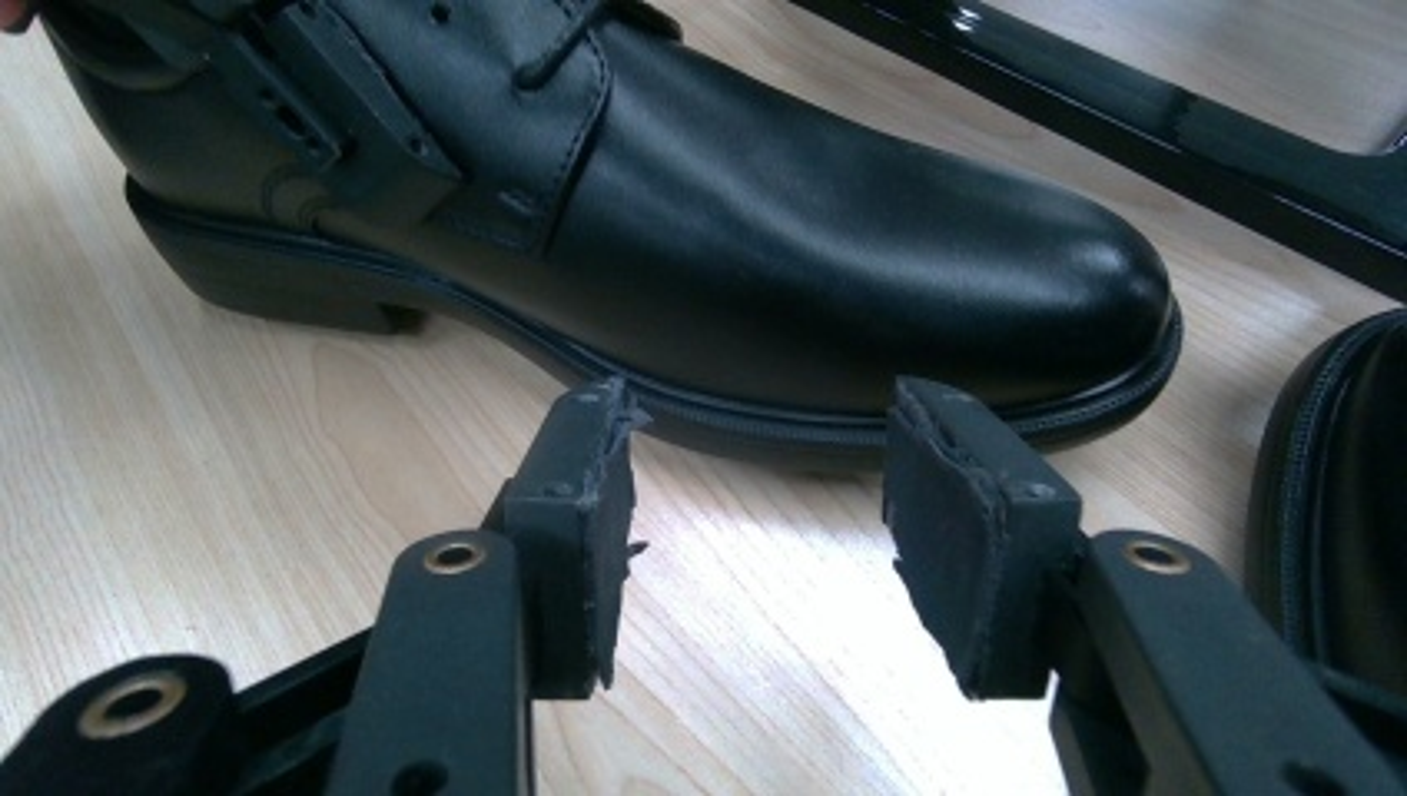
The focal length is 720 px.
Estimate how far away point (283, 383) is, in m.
0.219
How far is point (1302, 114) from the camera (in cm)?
23.4
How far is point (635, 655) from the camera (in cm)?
16.8
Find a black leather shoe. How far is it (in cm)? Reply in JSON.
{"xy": [486, 160], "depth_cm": 13.9}
